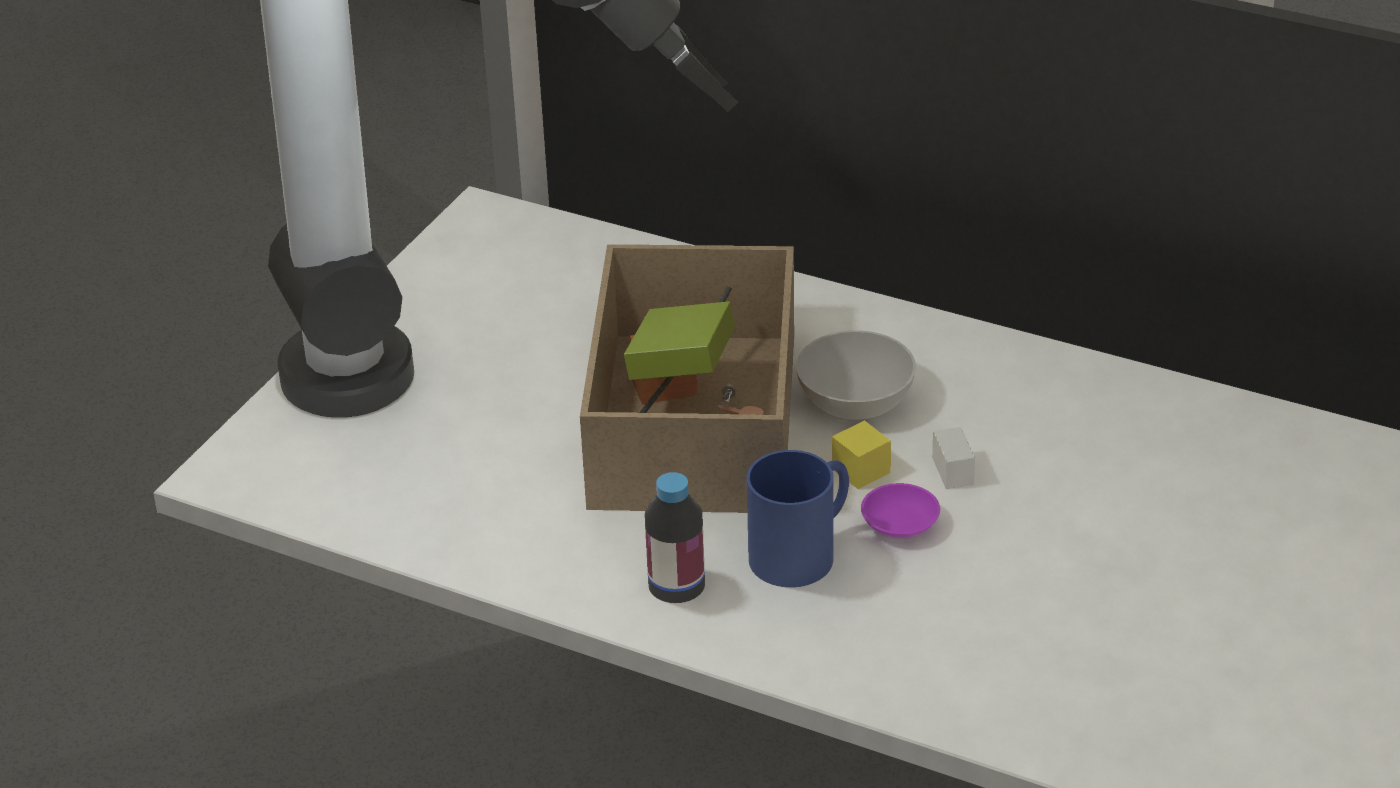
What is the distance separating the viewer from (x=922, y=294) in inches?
126.28

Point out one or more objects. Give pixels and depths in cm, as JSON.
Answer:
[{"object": "mug", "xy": [793, 516], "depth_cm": 253.6}, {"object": "bowl", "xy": [900, 510], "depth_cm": 267.2}]

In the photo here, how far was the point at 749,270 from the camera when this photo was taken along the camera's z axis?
2.858m

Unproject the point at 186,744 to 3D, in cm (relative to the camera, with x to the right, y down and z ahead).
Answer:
(-71.0, 48.4, 368.4)

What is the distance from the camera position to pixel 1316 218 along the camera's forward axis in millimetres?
2893

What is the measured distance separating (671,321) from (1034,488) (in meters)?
0.411

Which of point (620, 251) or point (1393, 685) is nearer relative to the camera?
point (1393, 685)

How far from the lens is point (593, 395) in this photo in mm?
2677

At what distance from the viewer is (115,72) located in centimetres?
514.6

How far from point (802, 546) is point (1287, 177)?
732 millimetres

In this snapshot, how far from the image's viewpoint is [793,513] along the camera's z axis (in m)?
2.534

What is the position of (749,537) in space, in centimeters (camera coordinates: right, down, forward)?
(4.8, 14.0, 259.2)

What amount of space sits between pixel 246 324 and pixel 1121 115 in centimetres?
197.5

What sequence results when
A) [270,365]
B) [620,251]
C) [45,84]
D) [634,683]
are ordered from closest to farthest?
[620,251], [634,683], [270,365], [45,84]

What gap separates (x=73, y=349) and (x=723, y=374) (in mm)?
1895

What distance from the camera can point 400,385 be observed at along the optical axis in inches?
111.76

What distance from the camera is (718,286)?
9.426 ft
